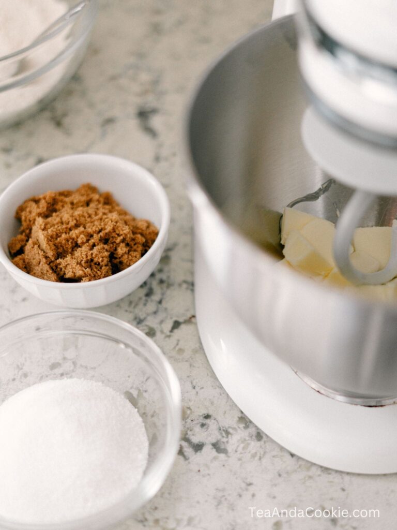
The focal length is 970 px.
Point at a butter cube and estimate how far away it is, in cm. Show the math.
Pixel: (306, 256)
Endpoints: (286, 239), (326, 274)
Span in pixels = sqrt((326 - 286)^2 + (274 - 239)^2) = 53 px
True span: about 3.4 cm
Depth = focal length * true span / span in pixels = 970 * 3.4 / 53 = 62.2 cm
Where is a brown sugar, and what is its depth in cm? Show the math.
Pixel: (78, 236)
Endpoints: (10, 240), (156, 235)
Span in pixels = sqrt((156 - 10)^2 + (240 - 235)^2) = 146 px
True span: about 9.8 cm
Depth = focal length * true span / span in pixels = 970 * 9.8 / 146 = 65.1 cm
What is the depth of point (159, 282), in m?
0.685
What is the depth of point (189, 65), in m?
0.820
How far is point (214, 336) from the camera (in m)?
0.630
